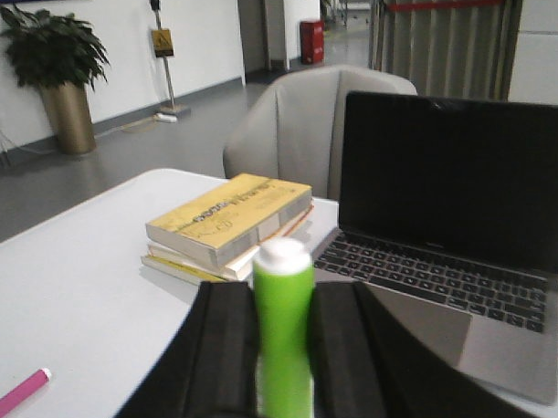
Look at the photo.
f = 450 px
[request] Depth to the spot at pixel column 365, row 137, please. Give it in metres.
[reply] 0.634m
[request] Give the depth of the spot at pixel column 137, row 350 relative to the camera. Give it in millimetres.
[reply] 504mm
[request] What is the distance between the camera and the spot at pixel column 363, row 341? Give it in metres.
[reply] 0.093m
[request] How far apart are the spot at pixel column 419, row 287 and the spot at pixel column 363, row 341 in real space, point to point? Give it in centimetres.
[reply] 49.4cm
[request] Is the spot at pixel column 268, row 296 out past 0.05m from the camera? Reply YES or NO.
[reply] YES
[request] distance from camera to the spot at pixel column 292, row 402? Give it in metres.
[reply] 0.117m
